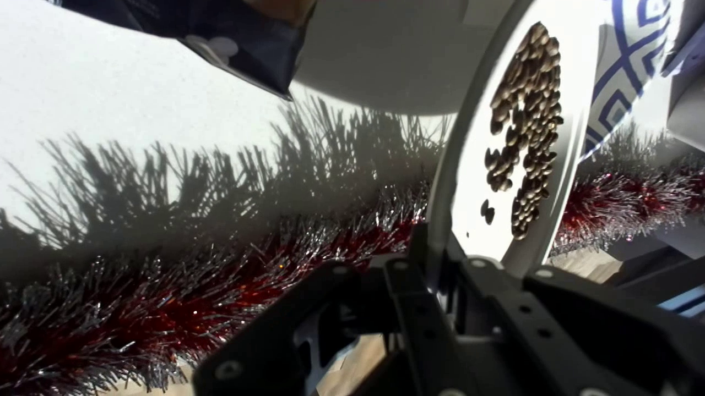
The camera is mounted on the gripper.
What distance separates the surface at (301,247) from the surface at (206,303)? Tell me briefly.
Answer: Measured point to point, the surface at (301,247) and the surface at (206,303) are 6.7 cm apart.
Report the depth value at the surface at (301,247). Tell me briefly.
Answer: Measured from the camera, the surface at (301,247) is 27.0 cm away.
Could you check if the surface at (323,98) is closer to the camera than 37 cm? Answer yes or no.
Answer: Yes.
